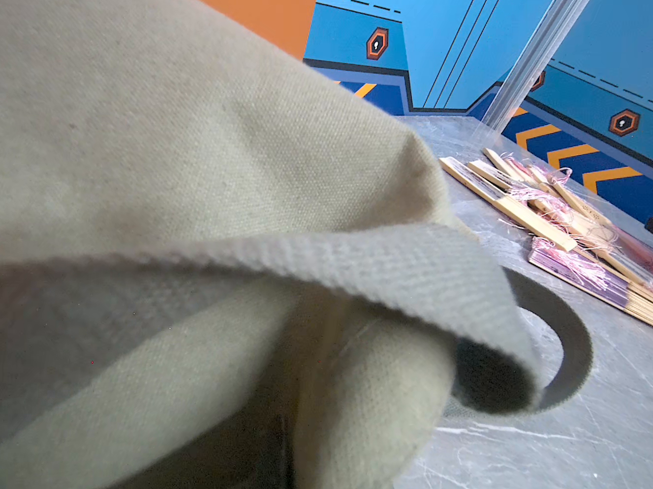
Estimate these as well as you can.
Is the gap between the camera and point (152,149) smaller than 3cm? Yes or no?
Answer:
No
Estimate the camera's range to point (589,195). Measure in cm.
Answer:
~68.3cm
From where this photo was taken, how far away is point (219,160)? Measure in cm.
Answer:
~8.0cm
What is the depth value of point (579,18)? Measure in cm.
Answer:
~72.3cm
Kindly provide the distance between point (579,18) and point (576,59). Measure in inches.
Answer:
~2.8in
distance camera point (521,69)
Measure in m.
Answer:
~0.791m
